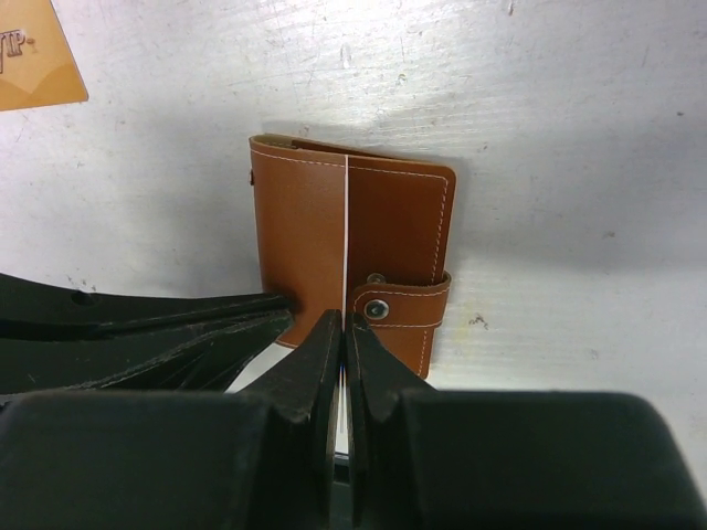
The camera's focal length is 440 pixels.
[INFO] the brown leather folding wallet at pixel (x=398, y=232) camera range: 16.6 cm
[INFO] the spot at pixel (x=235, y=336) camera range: 17.6 cm
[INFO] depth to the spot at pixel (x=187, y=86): 17.6 cm
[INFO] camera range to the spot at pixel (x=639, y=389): 17.4 cm
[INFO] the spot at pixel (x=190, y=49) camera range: 16.7 cm
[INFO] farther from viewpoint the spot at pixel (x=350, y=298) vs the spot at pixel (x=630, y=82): the spot at pixel (x=350, y=298)
